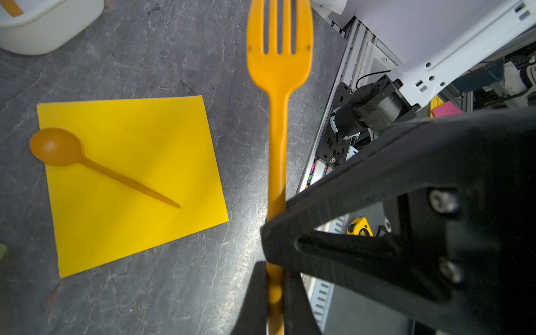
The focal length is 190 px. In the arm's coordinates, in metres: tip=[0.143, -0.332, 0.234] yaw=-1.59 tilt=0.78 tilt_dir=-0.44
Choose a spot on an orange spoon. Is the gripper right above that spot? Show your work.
Orange spoon: pixel (87, 162)
Where the gripper would land: (269, 274)
Error right in the picture ≈ -0.170 m
Error up in the picture ≈ 0.090 m
Picture right, in the arm's axes = (cos(yaw), sin(yaw)) = (cos(-1.59), sin(-1.59)) = (-0.019, -1.000)
Picture up, in the arm's axes = (-sin(yaw), cos(yaw)) = (1.000, -0.019)
Move = error right * picture right + error up * picture up = -0.170 * (-0.019, -1.000) + 0.090 * (1.000, -0.019) = (0.093, 0.168) m
Target = tip + move = (0.143, -0.332) + (0.093, 0.168) = (0.236, -0.164) m
Length of the move = sqrt(0.093^2 + 0.168^2) = 0.192 m
Lined up (within 0.02 m)? 0.192 >= 0.02, so no
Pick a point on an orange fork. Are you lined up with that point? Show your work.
Orange fork: pixel (278, 87)
Where the gripper would land: (269, 274)
Error right in the picture ≈ -0.007 m, after correcting for the viewing angle (in raw pixels, the point is right of the landing spot)
Error up in the picture ≈ 0.080 m
Picture right, in the arm's axes = (cos(yaw), sin(yaw)) = (cos(-1.59), sin(-1.59)) = (-0.019, -1.000)
Picture up, in the arm's axes = (-sin(yaw), cos(yaw)) = (1.000, -0.019)
Move = error right * picture right + error up * picture up = -0.007 * (-0.019, -1.000) + 0.080 * (1.000, -0.019) = (0.080, 0.005) m
Target = tip + move = (0.143, -0.332) + (0.080, 0.005) = (0.223, -0.327) m
Length of the move = sqrt(0.080^2 + 0.005^2) = 0.080 m
Lined up (within 0.02 m)? 0.080 >= 0.02, so no
